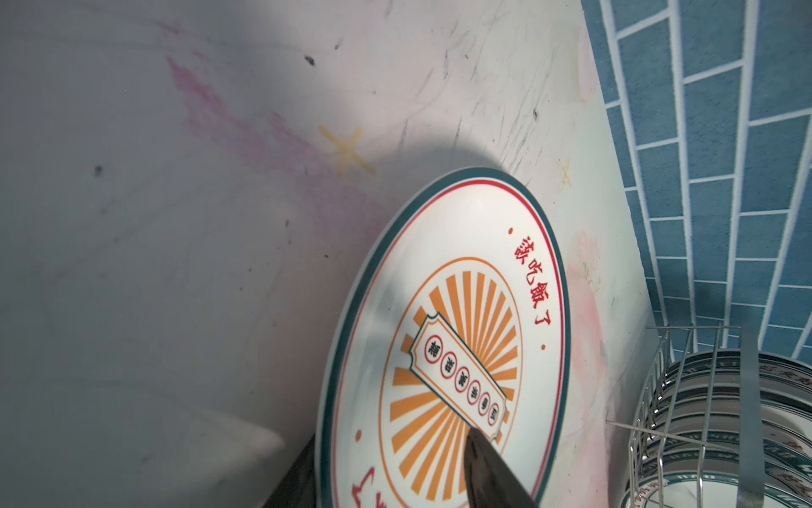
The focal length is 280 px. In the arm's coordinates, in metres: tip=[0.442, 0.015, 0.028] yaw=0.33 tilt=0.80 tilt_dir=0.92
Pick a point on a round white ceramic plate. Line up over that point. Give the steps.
Round white ceramic plate: at (449, 355)
Spot straight below the gripper: (374, 429)
Error right in the picture ≈ 0.043 m
Error up in the picture ≈ 0.016 m
Picture right, in the arm's axes = (cos(yaw), sin(yaw)) = (cos(0.33), sin(0.33)) = (0.946, 0.324)
Picture up, in the arm's axes = (-sin(yaw), cos(yaw)) = (-0.324, 0.946)
Move = error right × picture right + error up × picture up = 0.043 × (0.946, 0.324) + 0.016 × (-0.324, 0.946) = (0.035, 0.029) m
Target = tip + move = (0.442, 0.015) + (0.035, 0.029) = (0.477, 0.044) m
Length of the move = √(0.035² + 0.029²) = 0.045 m
Already lined up (within 0.02 m)? 0.045 ≥ 0.02, so no
